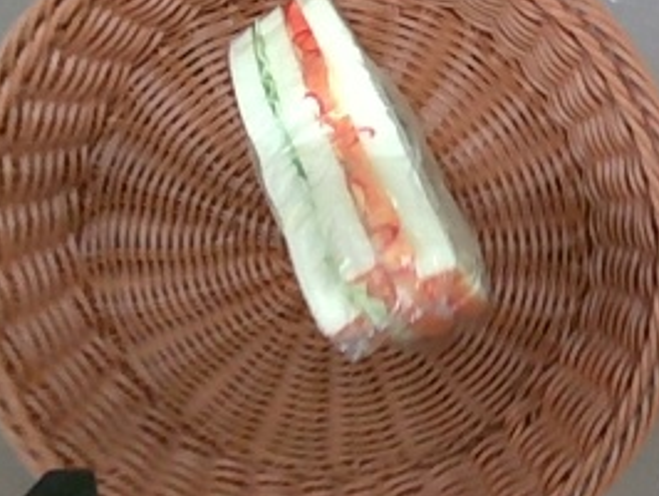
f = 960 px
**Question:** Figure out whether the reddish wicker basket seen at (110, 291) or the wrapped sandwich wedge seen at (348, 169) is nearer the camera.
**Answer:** the wrapped sandwich wedge

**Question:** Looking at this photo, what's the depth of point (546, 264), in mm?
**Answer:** Roughly 408 mm from the viewpoint.

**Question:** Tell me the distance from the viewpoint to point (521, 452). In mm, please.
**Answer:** It's 413 mm away.

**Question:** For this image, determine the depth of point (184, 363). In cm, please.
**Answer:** It's 44.1 cm away.

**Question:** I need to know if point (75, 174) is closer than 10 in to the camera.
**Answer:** No

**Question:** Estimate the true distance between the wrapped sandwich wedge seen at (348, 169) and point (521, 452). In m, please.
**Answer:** About 0.165 m, straight-line.

